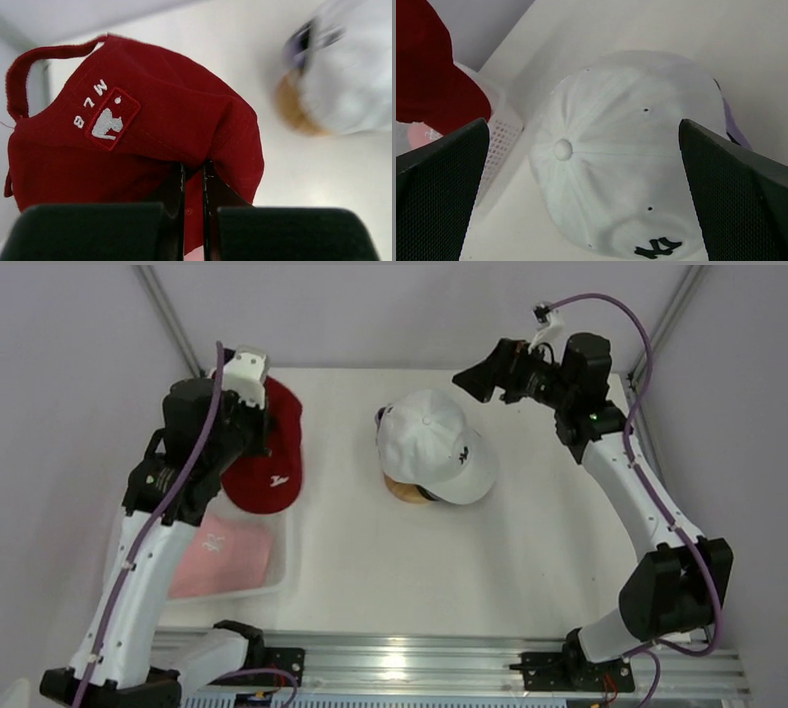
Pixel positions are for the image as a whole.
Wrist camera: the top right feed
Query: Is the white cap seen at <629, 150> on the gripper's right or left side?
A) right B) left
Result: A
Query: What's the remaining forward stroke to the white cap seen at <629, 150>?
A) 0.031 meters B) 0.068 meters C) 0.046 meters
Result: A
